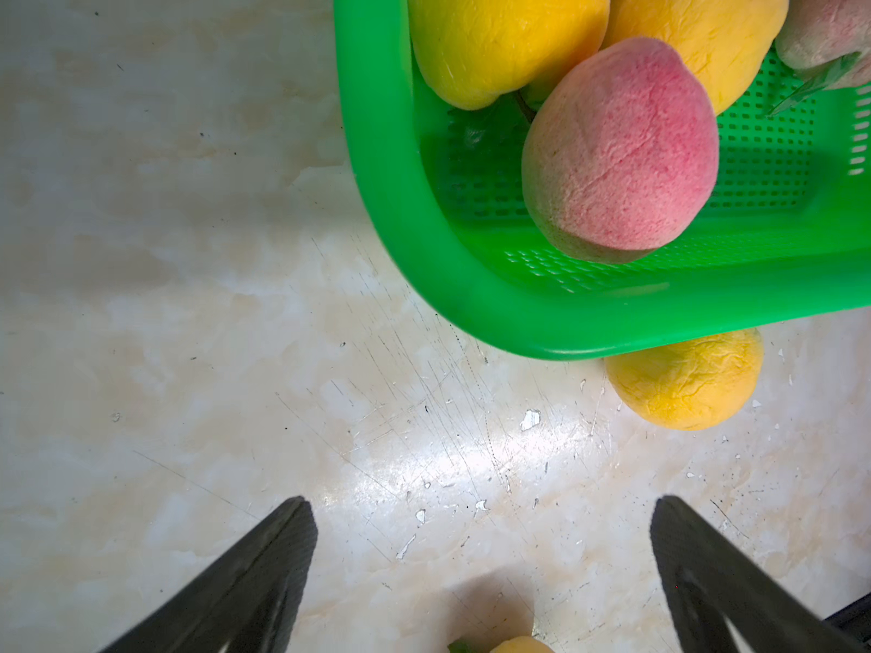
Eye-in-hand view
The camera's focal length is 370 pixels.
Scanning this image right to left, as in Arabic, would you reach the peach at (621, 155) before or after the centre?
before
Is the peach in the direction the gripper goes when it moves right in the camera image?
yes
